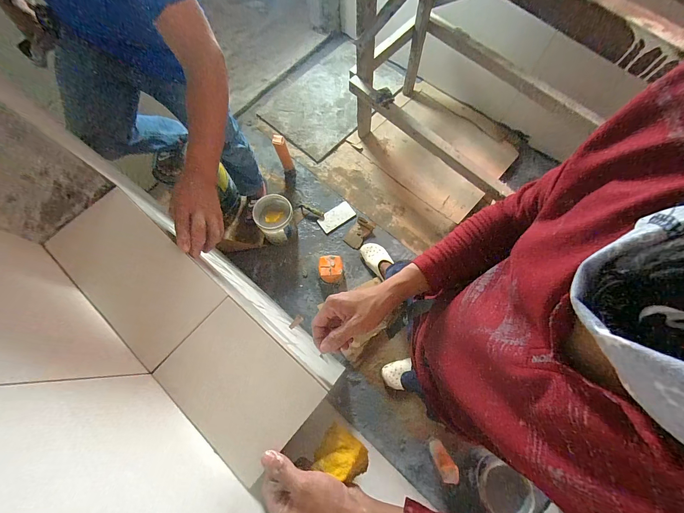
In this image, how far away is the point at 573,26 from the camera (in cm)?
60.1

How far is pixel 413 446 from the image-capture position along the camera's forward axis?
1.19 meters

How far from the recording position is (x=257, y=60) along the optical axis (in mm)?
2012

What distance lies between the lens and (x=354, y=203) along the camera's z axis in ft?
5.13

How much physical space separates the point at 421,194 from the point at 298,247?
70.3cm

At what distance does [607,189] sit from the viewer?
0.712ft

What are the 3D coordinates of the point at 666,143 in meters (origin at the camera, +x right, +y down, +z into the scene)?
(0.207, -0.072, 0.187)

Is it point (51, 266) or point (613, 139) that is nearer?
point (613, 139)

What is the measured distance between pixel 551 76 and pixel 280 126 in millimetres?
1364

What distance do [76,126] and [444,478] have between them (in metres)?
1.61

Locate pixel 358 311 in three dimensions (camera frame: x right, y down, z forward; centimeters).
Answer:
(2.3, 7.6, 40.7)

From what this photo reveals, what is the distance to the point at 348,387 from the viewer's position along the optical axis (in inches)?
50.67

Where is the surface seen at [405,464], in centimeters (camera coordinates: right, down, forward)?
(25.3, 83.3, 117.3)

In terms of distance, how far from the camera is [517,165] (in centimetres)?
158.9

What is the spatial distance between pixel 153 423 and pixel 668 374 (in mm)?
423

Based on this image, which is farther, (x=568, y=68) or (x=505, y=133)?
(x=505, y=133)

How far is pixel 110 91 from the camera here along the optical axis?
34.47 inches

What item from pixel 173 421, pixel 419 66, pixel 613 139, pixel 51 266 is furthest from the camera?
pixel 419 66

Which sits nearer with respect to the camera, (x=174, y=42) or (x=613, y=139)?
(x=613, y=139)

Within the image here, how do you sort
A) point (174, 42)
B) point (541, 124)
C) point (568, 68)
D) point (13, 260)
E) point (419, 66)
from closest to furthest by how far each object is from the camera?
point (13, 260) < point (174, 42) < point (568, 68) < point (541, 124) < point (419, 66)

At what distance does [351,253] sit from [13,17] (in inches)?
51.06

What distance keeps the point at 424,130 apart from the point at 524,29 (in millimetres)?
533

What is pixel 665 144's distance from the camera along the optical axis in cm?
18.7
